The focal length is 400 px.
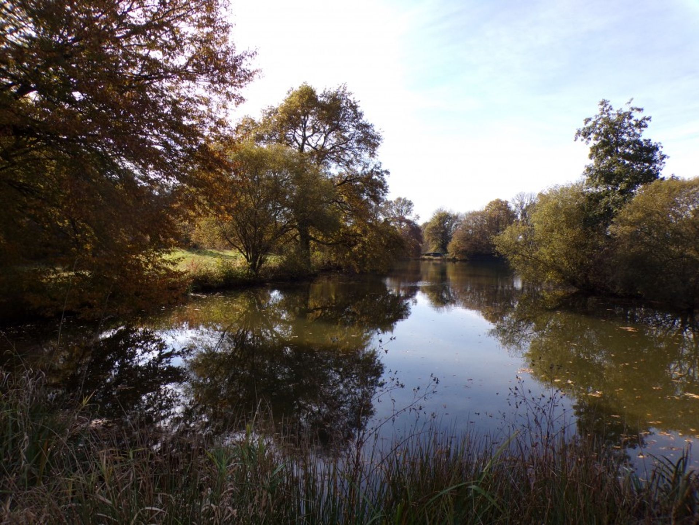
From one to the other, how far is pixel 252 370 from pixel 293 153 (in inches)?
601

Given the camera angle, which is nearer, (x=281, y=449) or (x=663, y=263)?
(x=281, y=449)

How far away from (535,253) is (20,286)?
23457mm

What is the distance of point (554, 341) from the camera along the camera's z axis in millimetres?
11250

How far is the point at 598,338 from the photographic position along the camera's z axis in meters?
11.6

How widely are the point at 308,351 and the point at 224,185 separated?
4.44 meters

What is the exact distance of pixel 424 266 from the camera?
163 ft

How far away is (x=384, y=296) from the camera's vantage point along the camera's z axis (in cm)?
2089

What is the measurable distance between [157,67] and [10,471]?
715 centimetres

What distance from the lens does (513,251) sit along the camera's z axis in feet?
80.0

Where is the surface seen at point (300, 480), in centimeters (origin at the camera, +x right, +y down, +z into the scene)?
(-37, 165, 304)

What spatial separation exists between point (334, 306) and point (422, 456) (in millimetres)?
13525

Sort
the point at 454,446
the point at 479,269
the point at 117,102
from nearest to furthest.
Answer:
the point at 454,446
the point at 117,102
the point at 479,269

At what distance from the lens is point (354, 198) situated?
27.0 m

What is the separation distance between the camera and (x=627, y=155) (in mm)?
21516

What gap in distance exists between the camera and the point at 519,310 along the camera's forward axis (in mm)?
17078

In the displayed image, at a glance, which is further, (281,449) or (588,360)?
(588,360)

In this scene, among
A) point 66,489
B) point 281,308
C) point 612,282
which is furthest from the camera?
point 612,282

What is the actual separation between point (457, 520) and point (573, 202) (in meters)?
23.2

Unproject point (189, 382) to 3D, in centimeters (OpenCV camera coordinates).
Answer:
(-284, 213, 712)

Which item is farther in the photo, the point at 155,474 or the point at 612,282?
the point at 612,282

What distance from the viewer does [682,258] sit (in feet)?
52.0

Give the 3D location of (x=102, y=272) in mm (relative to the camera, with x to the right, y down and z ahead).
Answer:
(-4432, 183, 7219)
